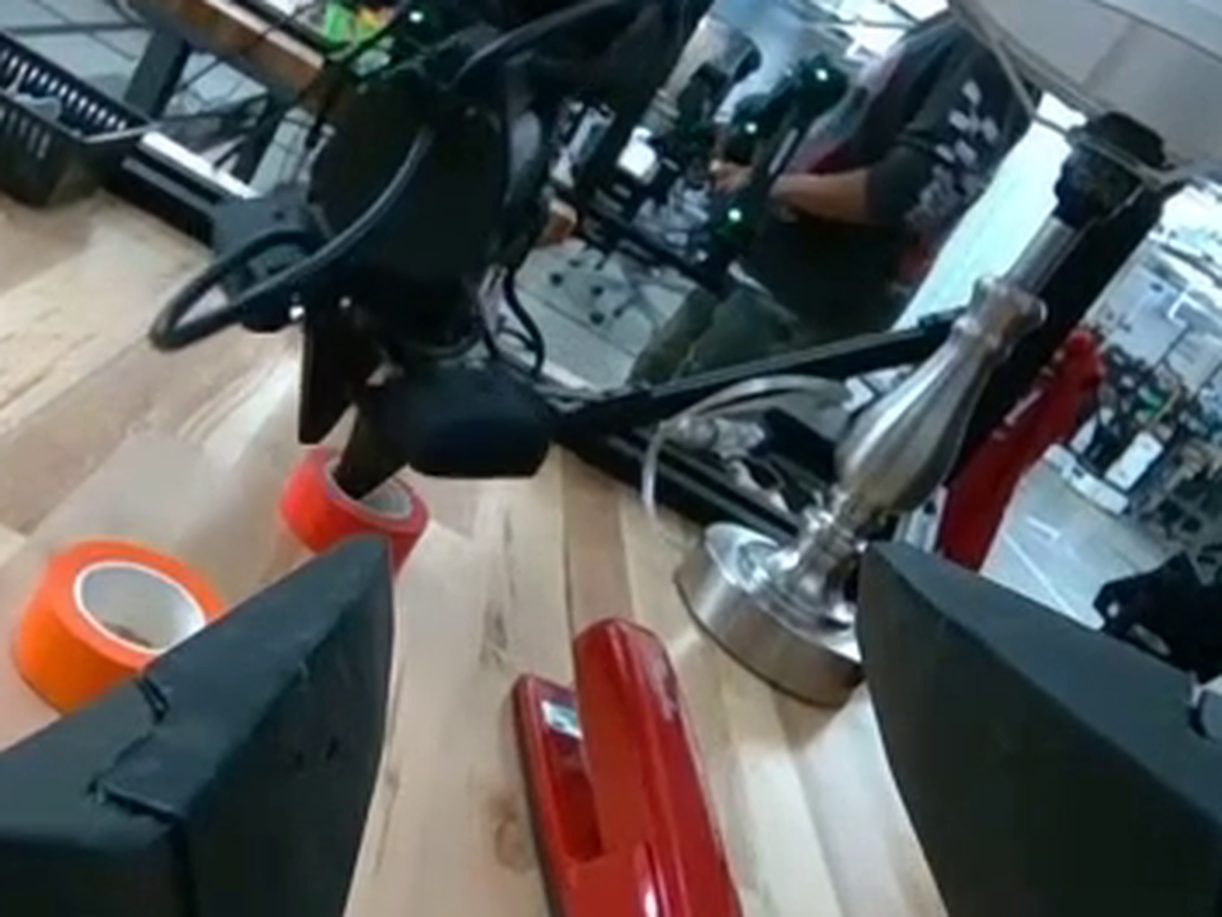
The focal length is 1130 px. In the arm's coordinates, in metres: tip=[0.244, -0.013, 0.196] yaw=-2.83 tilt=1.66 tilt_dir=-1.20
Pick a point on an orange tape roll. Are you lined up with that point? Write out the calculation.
Orange tape roll: pixel (123, 599)
Where the gripper would land if lowered vertically: below the image
Offset right in the image ≈ -0.070 m
Offset up in the image ≈ 0.238 m
Image right, in the arm's axes = (cos(yaw), sin(yaw)) = (cos(-2.83), sin(-2.83)) = (-0.952, -0.307)
Image up, in the arm's axes = (-sin(yaw), cos(yaw)) = (0.307, -0.952)
Move = offset right * image right + offset up * image up = -0.070 * (-0.952, -0.307) + 0.238 * (0.307, -0.952) = (0.140, -0.205) m
Goal = tip + move = (0.244, -0.013) + (0.140, -0.205) = (0.384, -0.218) m
Distance to move = sqrt(0.140^2 + (-0.205)^2) = 0.248 m
Lined up (within 0.02 m)? 0.248 >= 0.02, so no
